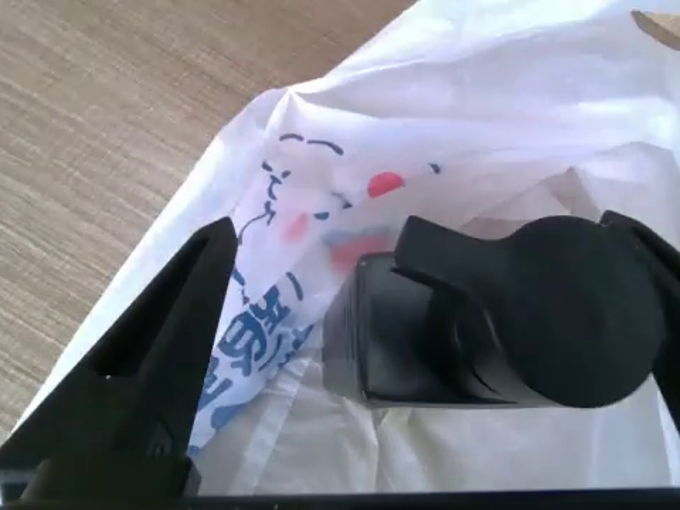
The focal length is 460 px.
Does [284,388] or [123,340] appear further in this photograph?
[284,388]

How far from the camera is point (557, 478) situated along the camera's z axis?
0.587 feet

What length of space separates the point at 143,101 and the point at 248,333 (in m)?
0.107

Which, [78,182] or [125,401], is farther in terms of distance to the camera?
[78,182]

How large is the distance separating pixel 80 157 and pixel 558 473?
0.231 m

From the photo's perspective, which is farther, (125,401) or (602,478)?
(602,478)

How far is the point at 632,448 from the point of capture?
0.608 feet

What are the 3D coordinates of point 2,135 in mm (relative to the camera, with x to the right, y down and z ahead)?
(-132, -47, 190)

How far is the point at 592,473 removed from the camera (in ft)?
0.600

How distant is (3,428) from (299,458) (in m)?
0.105

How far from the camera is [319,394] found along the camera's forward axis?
0.591 ft

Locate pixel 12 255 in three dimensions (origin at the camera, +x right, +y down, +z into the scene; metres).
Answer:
(-0.123, 0.000, 0.182)

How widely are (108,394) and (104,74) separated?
0.169m

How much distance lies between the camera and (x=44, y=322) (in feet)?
0.588

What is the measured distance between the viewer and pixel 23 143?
18.9 centimetres

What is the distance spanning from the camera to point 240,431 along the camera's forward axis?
17.5cm

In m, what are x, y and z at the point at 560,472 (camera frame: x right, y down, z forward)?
(0.089, 0.089, 0.179)

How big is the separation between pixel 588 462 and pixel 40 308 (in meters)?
0.225

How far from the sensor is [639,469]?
185 mm

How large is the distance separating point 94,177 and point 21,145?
0.030 m

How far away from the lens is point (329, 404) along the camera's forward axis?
0.180 metres
